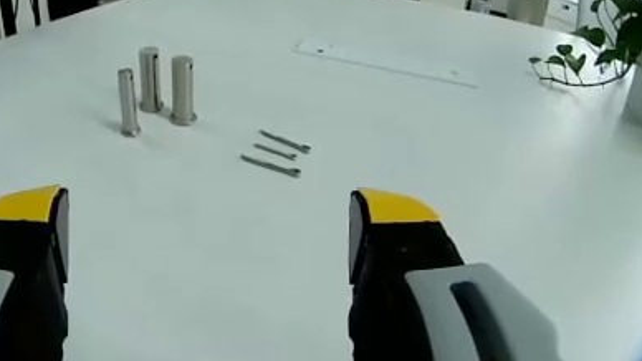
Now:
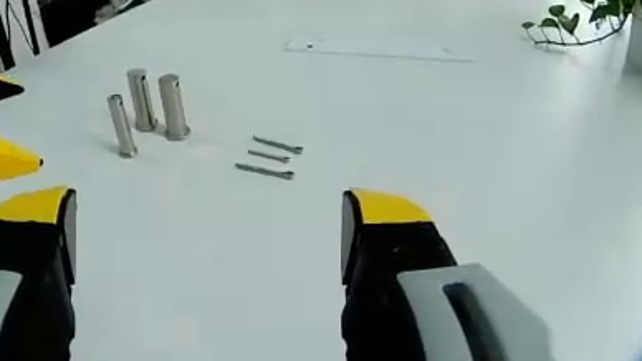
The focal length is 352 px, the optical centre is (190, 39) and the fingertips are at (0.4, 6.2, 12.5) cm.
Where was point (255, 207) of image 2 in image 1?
[259, 201]
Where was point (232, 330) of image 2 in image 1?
[231, 324]
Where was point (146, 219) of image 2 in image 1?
[145, 201]
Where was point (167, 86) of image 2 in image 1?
[180, 68]
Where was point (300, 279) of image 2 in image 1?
[304, 276]
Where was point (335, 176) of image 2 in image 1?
[344, 178]
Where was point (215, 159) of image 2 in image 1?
[220, 149]
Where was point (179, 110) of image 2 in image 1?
[188, 93]
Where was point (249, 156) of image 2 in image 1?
[255, 149]
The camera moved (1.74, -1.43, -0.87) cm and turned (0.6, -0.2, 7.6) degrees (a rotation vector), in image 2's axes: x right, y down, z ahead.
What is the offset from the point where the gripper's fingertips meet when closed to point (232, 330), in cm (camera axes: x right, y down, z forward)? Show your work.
Same point in image 1: (231, 324)
Lens distortion: too large to triangulate
Estimated depth: about 14.5 cm
Right of the camera: about 2.3 cm
Down from the camera: about 16.3 cm
Offset = (right, down, depth) - fingertips = (2.3, 16.3, 14.5) - (0.4, 6.2, 12.5) = (1.9, 10.1, 2.0) cm
Would closing now pinch that exact spot? no
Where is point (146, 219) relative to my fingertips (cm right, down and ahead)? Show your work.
Same point in image 1: (145, 201)
Lens distortion: too large to triangulate
Estimated depth: about 24.0 cm
Right of the camera: about -3.4 cm
Down from the camera: about 13.7 cm
Offset = (right, down, depth) - fingertips = (-3.4, 13.7, 24.0) - (0.4, 6.2, 12.5) = (-3.8, 7.5, 11.5) cm
Would closing now pinch that exact spot? no
